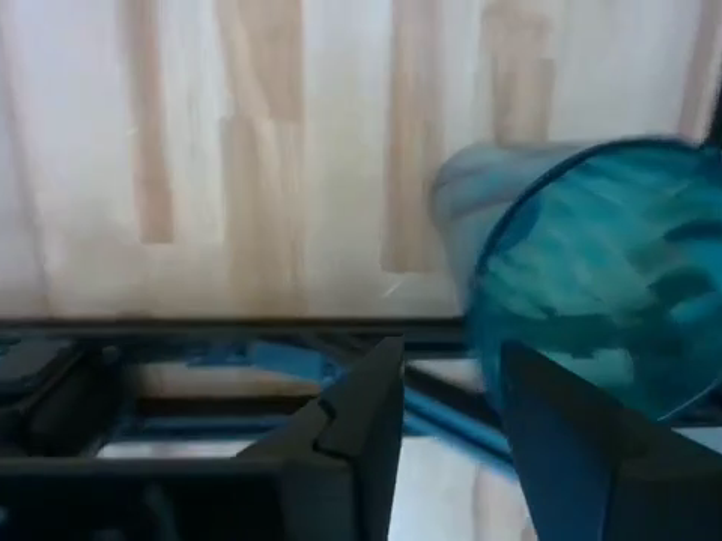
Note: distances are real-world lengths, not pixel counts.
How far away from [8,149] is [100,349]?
113mm

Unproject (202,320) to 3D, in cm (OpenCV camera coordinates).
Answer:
(-9.6, 3.1, 30.7)

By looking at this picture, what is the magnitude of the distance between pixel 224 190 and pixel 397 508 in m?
0.265

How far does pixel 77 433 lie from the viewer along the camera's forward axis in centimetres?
24.9

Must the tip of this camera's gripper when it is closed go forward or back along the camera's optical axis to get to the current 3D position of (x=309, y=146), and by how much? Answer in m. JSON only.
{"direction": "forward", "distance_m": 0.165}

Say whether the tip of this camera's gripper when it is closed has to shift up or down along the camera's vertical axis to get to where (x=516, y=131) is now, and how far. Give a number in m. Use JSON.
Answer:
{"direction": "up", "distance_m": 0.100}

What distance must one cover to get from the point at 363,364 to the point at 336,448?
0.104 ft

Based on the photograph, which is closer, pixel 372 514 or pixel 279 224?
pixel 372 514

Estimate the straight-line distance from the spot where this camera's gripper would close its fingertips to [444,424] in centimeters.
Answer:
15.5

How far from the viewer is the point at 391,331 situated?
30.8cm

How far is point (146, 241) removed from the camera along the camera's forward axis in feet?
0.946

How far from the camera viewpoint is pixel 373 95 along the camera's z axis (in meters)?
0.264

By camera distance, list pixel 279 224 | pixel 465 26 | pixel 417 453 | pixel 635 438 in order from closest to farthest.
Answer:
pixel 635 438 < pixel 465 26 < pixel 279 224 < pixel 417 453

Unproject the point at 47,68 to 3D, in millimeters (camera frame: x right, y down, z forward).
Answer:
(-153, -99, 254)

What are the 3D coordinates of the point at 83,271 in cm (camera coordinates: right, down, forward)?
(-15.7, 0.1, 29.2)

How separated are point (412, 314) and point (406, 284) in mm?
22

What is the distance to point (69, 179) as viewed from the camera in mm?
274

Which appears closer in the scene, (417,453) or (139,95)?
(139,95)

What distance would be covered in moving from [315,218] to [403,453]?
18.3 centimetres

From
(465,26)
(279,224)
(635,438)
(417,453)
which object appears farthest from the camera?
(417,453)

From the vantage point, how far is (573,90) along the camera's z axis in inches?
10.49

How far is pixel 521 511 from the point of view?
379 mm

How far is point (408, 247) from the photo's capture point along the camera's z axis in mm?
297

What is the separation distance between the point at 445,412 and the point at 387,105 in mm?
167

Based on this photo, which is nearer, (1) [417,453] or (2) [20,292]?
(2) [20,292]

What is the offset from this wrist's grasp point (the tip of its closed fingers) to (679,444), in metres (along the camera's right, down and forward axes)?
(0.020, 0.002, -0.050)

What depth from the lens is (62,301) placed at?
29.8cm
